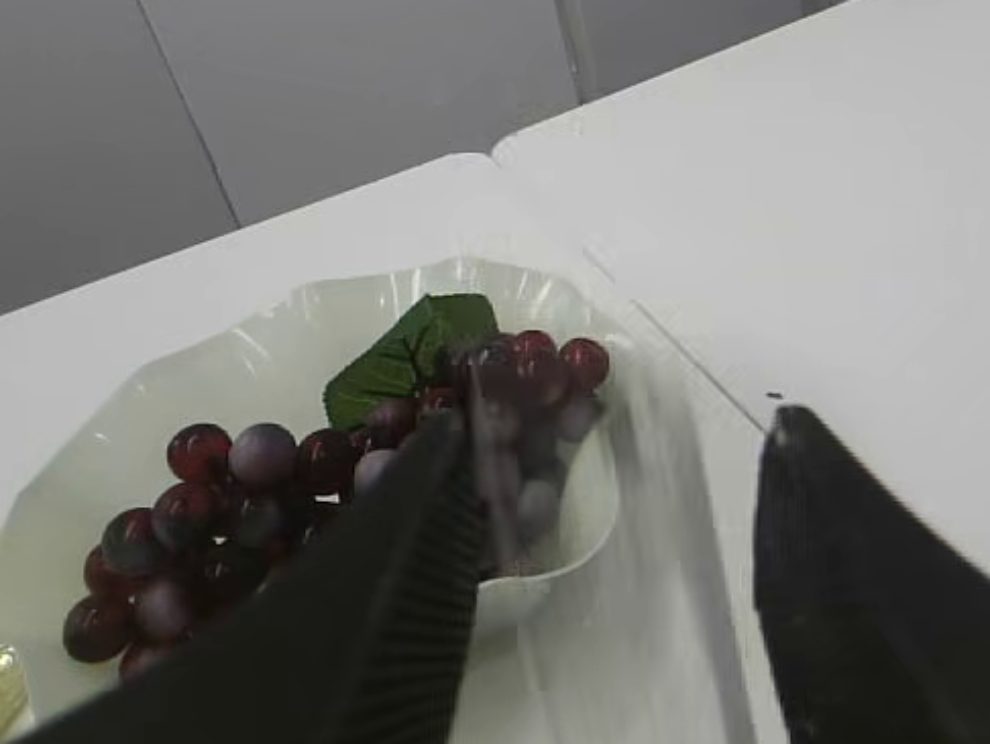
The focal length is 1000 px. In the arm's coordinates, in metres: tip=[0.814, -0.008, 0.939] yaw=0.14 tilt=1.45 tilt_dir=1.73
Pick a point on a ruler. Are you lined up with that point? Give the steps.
Ruler: at (616, 596)
Spot straight below the gripper: below the picture
Offset right in the picture: about -0.022 m
Offset up in the picture: about 0.125 m
Picture right, in the arm's axes = (cos(yaw), sin(yaw)) = (cos(0.14), sin(0.14)) = (0.990, 0.140)
Picture up, in the arm's axes = (-sin(yaw), cos(yaw)) = (-0.140, 0.990)
Move = offset right * picture right + offset up * picture up = -0.022 * (0.990, 0.140) + 0.125 * (-0.140, 0.990) = (-0.039, 0.121) m
New position = tip + move = (0.814, -0.008) + (-0.039, 0.121) = (0.775, 0.113) m
Distance to move = sqrt((-0.039)^2 + 0.121^2) = 0.127 m
Lined up (within 0.02 m)? 0.127 >= 0.02, so no
